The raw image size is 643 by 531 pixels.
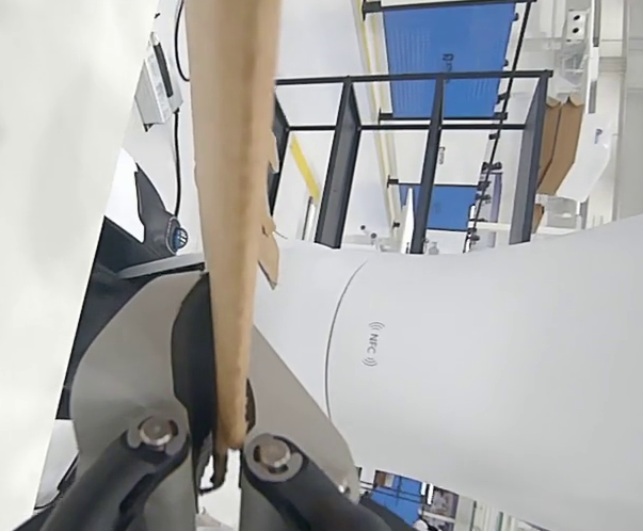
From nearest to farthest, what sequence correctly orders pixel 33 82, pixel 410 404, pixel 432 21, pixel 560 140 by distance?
pixel 33 82 → pixel 410 404 → pixel 560 140 → pixel 432 21

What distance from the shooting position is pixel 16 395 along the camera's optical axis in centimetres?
29.2

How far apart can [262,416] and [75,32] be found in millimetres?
335

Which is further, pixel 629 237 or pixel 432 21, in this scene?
pixel 432 21

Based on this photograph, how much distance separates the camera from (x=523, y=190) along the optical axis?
76.48 inches

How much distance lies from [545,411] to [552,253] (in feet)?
0.401

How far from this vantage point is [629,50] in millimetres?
4498

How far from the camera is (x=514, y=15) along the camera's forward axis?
372.6 cm

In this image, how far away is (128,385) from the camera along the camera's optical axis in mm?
99

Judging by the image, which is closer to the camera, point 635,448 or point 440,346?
point 635,448

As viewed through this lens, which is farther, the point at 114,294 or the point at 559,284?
the point at 114,294

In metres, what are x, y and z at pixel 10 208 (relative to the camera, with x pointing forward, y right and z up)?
(0.281, -0.184, 0.036)

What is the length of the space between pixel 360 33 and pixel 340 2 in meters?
0.561

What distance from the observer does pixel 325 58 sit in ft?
10.255

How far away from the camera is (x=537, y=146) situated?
75.32 inches

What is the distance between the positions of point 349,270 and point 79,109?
27.2cm

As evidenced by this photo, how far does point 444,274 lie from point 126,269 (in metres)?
0.529

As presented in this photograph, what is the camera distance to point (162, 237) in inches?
35.00

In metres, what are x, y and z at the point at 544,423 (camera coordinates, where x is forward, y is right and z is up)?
(0.362, 0.148, -0.106)

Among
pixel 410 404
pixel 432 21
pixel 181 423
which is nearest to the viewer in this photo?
pixel 181 423

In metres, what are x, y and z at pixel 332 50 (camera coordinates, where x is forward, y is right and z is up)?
(3.229, 0.055, 1.276)

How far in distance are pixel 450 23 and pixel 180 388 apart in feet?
13.731

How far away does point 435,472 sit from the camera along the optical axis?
0.429 m
